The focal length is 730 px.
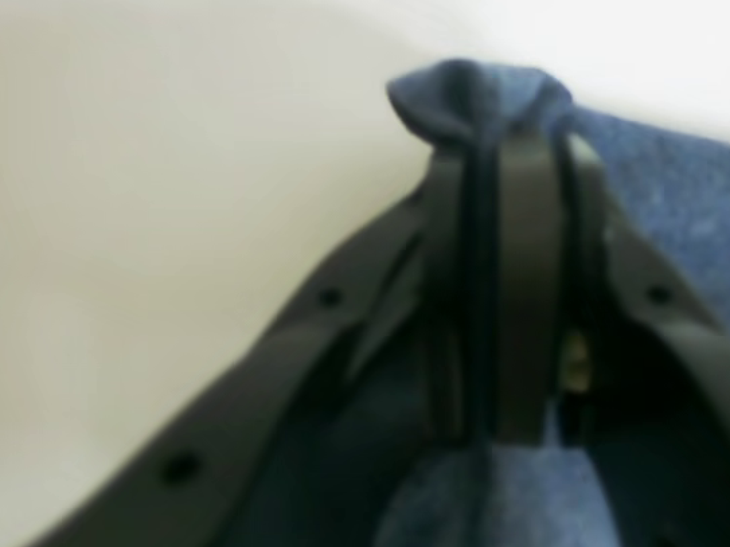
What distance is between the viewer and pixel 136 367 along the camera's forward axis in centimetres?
13.3

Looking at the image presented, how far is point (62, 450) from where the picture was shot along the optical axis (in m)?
0.134

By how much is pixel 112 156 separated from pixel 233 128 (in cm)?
2.0

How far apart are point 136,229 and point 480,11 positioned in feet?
0.238

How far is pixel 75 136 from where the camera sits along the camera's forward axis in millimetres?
135

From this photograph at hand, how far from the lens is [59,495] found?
0.134 meters

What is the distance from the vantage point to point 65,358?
0.134 metres

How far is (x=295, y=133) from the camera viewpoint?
13.4 centimetres

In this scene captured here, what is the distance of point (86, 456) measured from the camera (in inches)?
5.26

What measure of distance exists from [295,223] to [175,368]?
0.032 metres

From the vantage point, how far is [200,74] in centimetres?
13.4

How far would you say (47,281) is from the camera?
0.134 m

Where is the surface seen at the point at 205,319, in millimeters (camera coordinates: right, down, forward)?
(-26, 7, 133)

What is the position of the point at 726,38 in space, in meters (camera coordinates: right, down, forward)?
(0.072, -0.047, 0.133)

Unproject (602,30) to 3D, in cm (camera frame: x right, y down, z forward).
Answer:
(4.6, -4.7, 13.3)

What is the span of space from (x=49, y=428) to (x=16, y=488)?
0.011 metres

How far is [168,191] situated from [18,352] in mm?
35
